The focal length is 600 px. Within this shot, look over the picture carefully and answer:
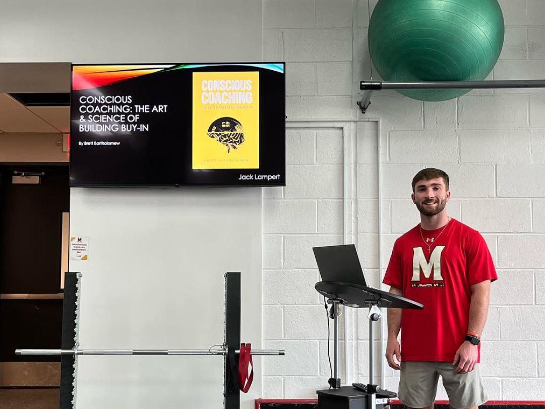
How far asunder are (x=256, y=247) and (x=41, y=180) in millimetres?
3701

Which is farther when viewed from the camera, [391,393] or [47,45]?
[47,45]

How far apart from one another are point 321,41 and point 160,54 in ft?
3.19

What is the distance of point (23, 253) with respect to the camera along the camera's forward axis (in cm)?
620

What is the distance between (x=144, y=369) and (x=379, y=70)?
6.98ft

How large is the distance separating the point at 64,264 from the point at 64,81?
274 centimetres

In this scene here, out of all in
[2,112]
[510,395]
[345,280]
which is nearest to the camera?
[345,280]

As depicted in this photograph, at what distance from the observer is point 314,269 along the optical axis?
136 inches

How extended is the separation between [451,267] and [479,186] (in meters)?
0.91

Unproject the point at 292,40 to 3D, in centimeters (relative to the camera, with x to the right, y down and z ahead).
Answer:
(12, -98, 356)

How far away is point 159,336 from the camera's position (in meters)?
3.42

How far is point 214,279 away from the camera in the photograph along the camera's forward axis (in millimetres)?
3448

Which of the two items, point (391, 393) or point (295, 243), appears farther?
point (295, 243)

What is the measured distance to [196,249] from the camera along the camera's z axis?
3.47 m

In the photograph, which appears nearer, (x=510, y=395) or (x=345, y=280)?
(x=345, y=280)

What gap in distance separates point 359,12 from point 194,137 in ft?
4.06

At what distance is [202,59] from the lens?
140 inches

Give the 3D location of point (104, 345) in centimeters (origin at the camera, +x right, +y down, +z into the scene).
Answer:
(-97, 81, 342)

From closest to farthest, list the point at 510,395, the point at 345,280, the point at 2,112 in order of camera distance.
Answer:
the point at 345,280
the point at 510,395
the point at 2,112

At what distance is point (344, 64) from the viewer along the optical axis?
140 inches

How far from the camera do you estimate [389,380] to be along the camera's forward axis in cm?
336

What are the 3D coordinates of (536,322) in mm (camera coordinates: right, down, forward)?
(1488, 663, 3385)

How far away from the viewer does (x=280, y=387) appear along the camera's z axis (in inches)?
134
